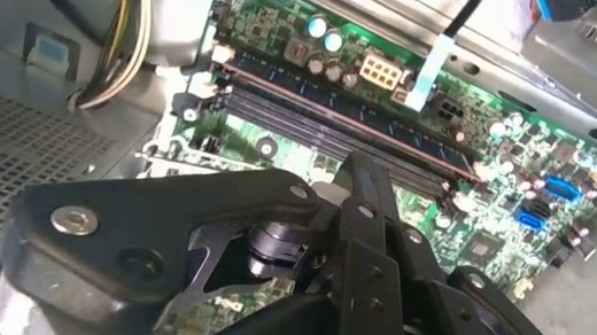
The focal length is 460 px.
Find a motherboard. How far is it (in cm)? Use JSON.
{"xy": [300, 87], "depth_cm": 21.1}
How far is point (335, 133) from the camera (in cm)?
23.9
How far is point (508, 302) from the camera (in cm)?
11.2
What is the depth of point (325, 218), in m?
0.12
